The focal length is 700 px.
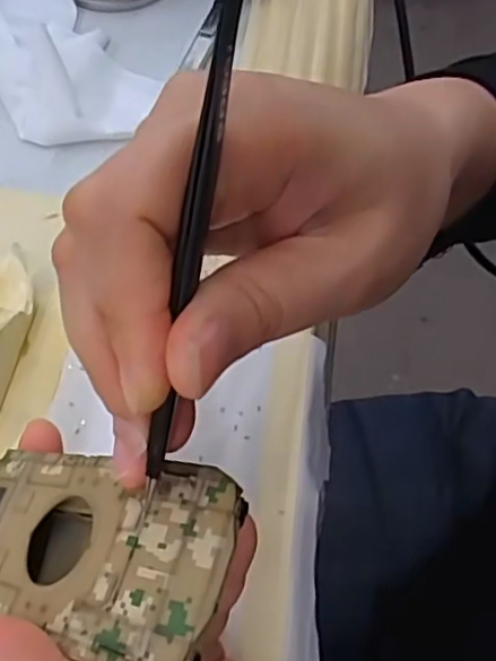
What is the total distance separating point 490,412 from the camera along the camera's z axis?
474mm

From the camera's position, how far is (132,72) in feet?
1.239

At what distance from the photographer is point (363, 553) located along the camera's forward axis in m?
0.416

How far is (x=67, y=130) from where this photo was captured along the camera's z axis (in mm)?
342

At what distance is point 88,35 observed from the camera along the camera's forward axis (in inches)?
14.80

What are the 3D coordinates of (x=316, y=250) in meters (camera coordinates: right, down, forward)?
(0.014, -0.018, 0.160)

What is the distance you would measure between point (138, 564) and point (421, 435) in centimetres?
29.7

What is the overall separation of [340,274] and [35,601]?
11.0cm

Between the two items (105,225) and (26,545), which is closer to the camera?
(105,225)

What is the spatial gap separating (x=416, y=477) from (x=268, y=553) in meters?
0.187

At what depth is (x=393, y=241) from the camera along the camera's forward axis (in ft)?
0.566

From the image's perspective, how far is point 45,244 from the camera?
319mm

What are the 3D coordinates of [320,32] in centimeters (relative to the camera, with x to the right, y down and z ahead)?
(3.8, -16.4, 39.4)

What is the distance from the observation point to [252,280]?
0.486 feet

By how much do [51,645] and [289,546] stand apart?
0.123m

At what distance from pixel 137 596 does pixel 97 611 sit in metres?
0.011

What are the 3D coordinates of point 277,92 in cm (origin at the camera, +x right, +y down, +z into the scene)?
(0.5, -4.9, 14.8)

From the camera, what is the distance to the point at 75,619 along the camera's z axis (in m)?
0.160
